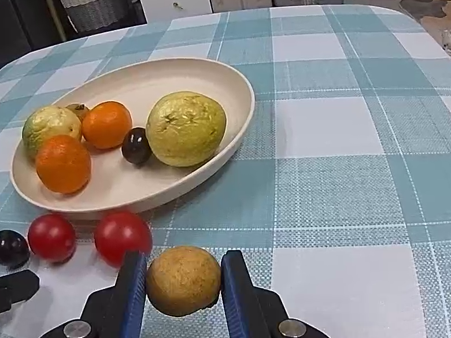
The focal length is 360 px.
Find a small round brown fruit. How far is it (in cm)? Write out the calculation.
Pixel: (183, 278)
Edge pixels: (183, 246), (183, 315)
Apparent span = 315 - 246 = 69 px
True span ≈ 2.3 cm
Depth = focal length · true span / apparent span = 360 · 2.3 / 69 = 12.0 cm
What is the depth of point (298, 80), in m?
0.30
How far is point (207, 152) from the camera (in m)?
0.22
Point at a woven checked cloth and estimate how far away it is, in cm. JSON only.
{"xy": [375, 195], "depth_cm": 18.8}
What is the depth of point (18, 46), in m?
2.09
